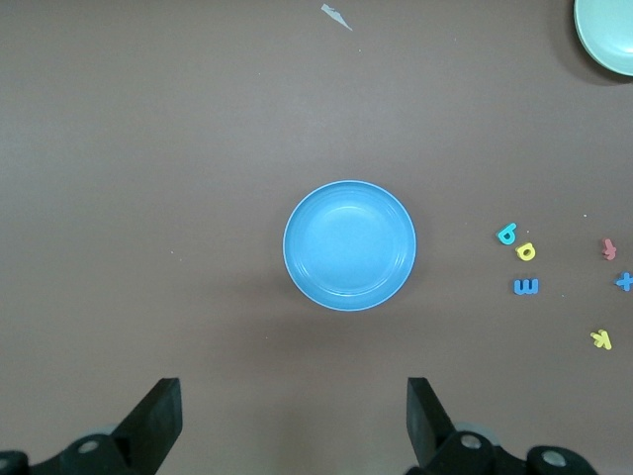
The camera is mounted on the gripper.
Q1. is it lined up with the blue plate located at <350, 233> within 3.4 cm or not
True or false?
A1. False.

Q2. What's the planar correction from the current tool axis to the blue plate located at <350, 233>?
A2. 0.057 m right, 0.038 m up.

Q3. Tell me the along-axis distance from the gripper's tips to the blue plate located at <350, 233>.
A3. ~0.428 m.

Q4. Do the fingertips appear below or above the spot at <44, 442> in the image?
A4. Above.

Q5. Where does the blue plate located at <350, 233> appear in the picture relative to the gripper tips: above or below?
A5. Above.

